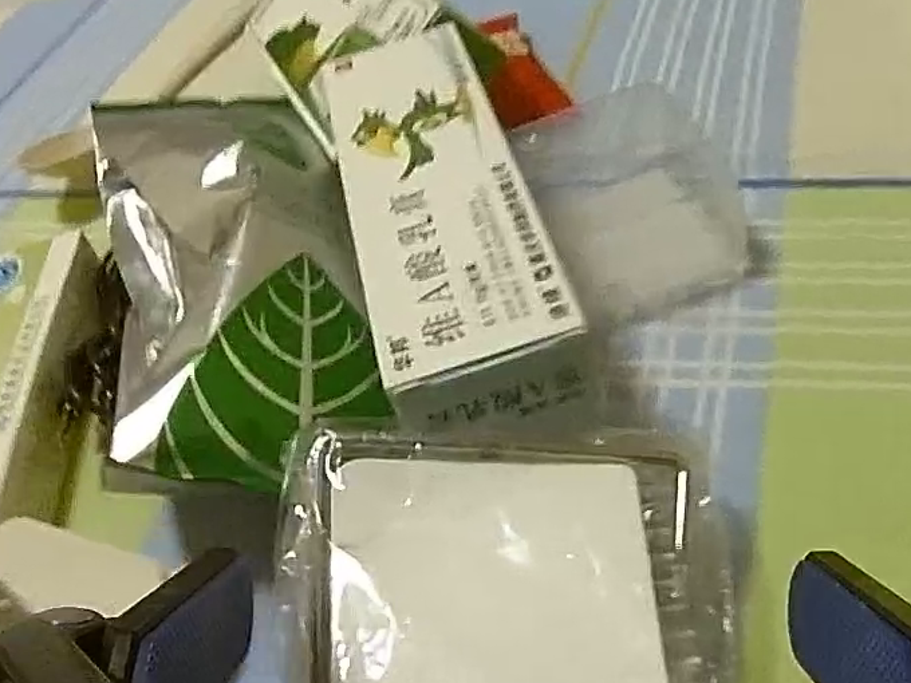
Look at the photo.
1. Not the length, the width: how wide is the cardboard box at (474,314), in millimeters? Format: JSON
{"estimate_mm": 39}
